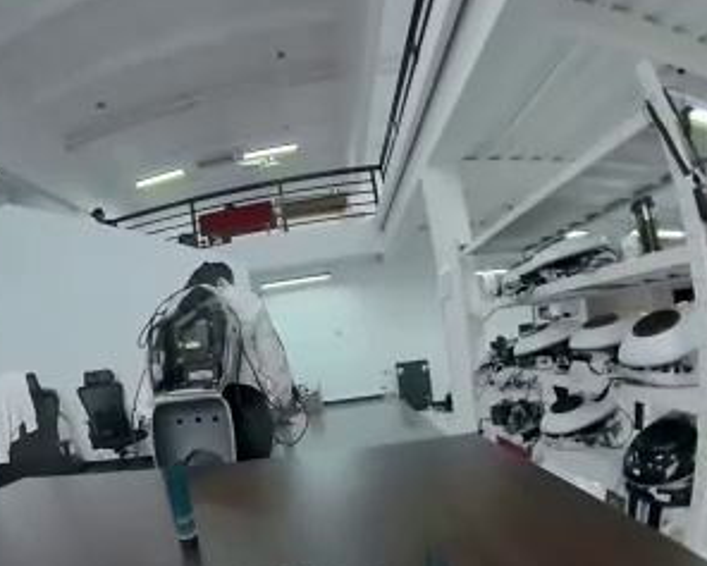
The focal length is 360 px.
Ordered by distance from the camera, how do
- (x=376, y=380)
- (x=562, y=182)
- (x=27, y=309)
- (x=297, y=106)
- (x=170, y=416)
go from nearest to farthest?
(x=170, y=416) → (x=562, y=182) → (x=27, y=309) → (x=376, y=380) → (x=297, y=106)

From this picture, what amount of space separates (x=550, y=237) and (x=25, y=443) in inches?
146.31

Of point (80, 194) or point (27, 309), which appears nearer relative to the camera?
point (27, 309)

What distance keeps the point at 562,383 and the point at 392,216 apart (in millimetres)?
3362

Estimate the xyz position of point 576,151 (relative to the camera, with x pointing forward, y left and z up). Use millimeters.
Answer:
(3421, -2171, 1383)

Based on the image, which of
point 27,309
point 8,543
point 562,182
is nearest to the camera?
point 8,543

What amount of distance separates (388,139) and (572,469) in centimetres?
460.9

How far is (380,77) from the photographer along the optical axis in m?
5.632

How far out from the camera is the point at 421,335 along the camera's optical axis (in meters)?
6.216

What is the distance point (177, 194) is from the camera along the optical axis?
26.517 feet

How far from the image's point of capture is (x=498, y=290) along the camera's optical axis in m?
2.189

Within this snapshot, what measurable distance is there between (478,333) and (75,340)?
4089 mm

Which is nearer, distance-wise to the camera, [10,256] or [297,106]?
[10,256]

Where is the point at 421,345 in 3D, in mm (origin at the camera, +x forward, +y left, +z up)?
(6184, -1186, -1035)

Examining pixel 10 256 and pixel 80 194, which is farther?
pixel 80 194

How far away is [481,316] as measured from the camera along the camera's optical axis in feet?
8.911

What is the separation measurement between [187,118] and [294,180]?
3060 mm

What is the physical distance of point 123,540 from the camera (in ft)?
1.104

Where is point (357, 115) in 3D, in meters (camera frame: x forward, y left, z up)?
(6.945, -0.103, 3.166)

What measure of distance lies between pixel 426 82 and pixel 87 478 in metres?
2.746

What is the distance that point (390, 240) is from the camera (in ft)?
16.939

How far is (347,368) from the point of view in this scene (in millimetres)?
6005

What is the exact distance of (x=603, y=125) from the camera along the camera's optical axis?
9.571ft
